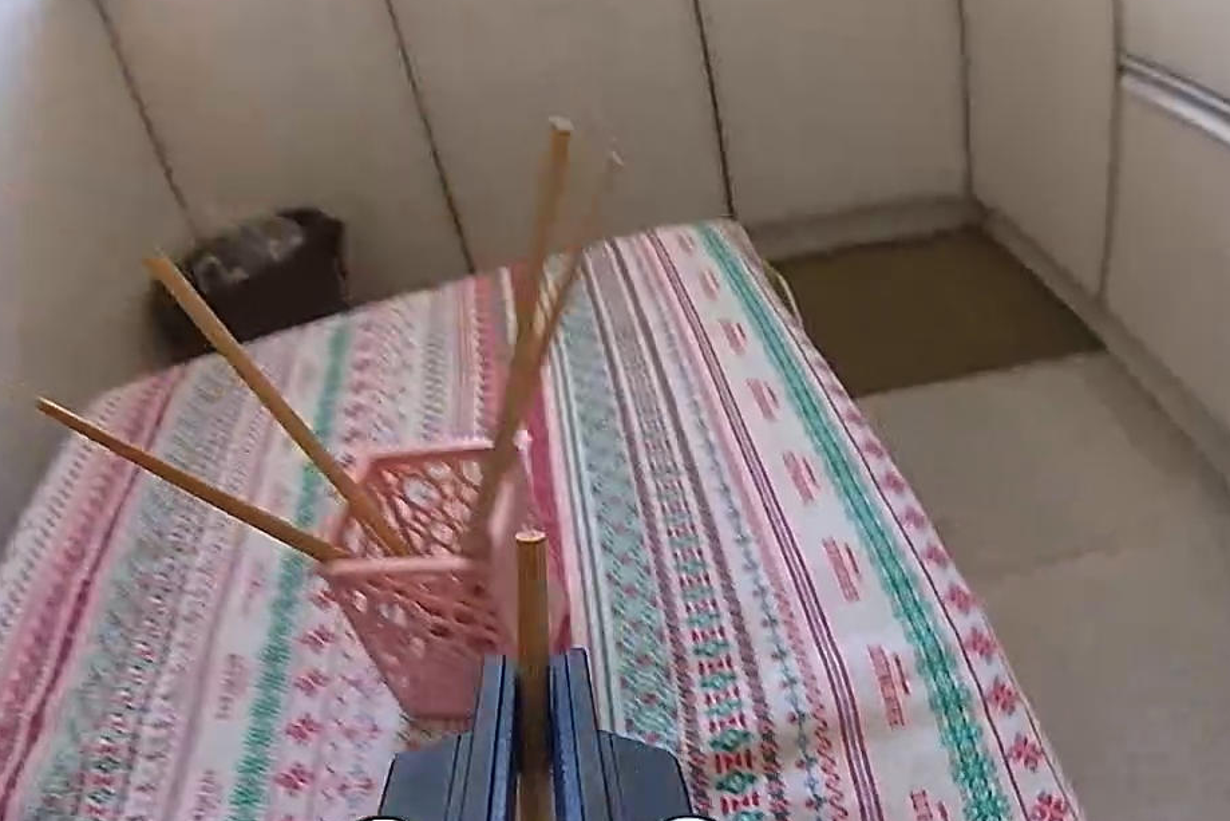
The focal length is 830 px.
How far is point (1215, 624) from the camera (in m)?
0.576
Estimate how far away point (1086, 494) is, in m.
0.744
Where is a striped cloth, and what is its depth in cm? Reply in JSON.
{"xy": [165, 709], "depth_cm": 40.1}
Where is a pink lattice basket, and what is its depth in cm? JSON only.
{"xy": [432, 612], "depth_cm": 31.7}
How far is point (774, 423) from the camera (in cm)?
46.5
